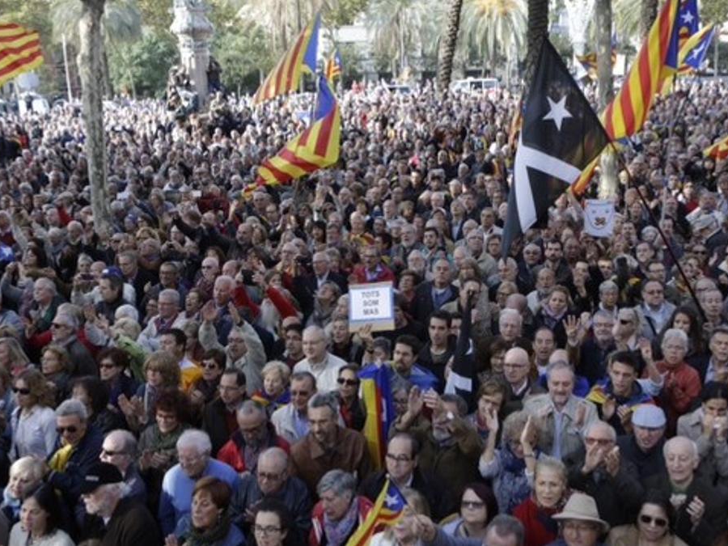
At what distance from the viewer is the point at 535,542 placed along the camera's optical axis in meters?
4.25

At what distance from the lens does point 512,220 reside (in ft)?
19.6

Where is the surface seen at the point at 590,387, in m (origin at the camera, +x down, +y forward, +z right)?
(0.72, 6.01, 1.43)

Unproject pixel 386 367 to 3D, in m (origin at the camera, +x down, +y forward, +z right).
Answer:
(0.58, 5.80, 0.14)

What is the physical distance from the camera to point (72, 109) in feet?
111

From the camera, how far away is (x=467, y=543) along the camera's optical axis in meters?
4.21

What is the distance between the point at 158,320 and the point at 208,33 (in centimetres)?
2943

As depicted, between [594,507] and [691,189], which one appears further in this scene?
[691,189]

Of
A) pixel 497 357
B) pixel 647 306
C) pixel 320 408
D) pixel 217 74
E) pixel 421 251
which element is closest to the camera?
pixel 320 408

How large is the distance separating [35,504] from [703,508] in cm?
296

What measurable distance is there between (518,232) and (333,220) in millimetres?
4721

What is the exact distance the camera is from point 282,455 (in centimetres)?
462

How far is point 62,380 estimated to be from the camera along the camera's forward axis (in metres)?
6.16

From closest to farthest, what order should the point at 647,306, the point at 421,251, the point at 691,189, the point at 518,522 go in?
the point at 518,522
the point at 647,306
the point at 421,251
the point at 691,189

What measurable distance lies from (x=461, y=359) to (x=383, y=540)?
1.84m

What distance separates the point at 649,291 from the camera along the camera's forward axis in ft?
23.8

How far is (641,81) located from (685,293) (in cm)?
254

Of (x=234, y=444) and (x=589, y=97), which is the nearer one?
(x=234, y=444)

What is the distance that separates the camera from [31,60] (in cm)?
1570

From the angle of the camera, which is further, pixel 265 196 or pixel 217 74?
pixel 217 74

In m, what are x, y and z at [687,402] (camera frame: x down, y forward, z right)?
(0.76, 5.59, 1.91)

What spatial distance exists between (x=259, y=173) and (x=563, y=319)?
505cm

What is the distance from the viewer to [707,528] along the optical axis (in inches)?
162
